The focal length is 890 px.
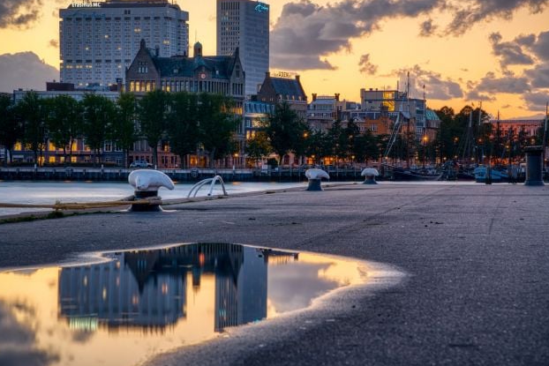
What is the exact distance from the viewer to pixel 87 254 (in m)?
19.1

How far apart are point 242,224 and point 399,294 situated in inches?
612

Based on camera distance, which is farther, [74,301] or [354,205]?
[354,205]

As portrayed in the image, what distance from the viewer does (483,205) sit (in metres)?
41.6

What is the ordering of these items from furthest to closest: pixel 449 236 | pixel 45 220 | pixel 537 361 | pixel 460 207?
pixel 460 207, pixel 45 220, pixel 449 236, pixel 537 361

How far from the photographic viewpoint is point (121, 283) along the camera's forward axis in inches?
569

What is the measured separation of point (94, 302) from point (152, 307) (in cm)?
99

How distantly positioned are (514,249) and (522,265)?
3235 mm

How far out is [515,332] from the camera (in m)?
10.2

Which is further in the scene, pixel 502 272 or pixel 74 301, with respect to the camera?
pixel 502 272

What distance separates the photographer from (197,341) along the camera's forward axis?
9829mm

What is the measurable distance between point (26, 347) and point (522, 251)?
12292 mm

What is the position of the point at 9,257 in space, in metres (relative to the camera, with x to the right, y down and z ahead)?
(-5.50, 1.56, 18.36)

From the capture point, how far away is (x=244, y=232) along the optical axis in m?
25.2

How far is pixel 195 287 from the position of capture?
46.0ft

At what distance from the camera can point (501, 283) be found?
14.1m

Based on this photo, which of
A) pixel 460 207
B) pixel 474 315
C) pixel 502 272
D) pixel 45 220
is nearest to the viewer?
pixel 474 315

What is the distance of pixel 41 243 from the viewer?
21.5 m

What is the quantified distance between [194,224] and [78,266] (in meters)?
11.5

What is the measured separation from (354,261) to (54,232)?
1068 cm

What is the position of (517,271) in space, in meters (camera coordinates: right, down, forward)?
(4.28, 1.55, 15.62)

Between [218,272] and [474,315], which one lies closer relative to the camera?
[474,315]

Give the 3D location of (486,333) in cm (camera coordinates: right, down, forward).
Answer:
(242, 172, 1012)
